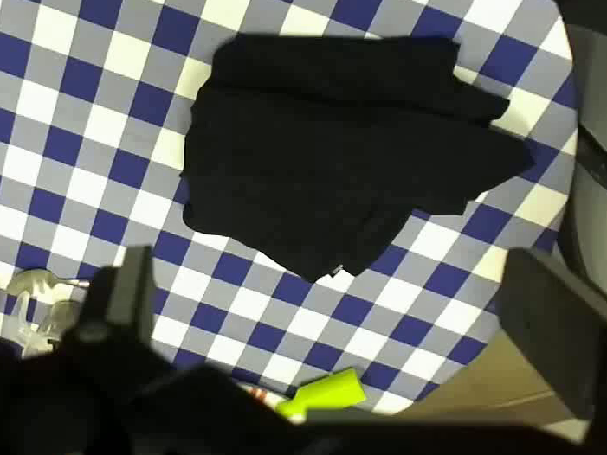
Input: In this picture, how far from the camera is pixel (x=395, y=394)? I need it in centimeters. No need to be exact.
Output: ~93 cm
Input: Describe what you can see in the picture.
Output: A crumpled black cloth lies on a blue and white checkered surface, with a bright yellow-green object and a clear plastic-looking item near the dark gripper parts at the edges.
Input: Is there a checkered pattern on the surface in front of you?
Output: Yes, the surface has a checkered pattern.
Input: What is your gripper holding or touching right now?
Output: The gripper doesn't appear to be holding anything.
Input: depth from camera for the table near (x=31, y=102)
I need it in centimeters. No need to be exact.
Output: ~70 cm
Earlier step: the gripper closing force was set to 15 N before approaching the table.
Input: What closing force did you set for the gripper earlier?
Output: The gripper closing force was set to 15 N.
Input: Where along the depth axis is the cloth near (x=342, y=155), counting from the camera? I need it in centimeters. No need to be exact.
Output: ~70 cm
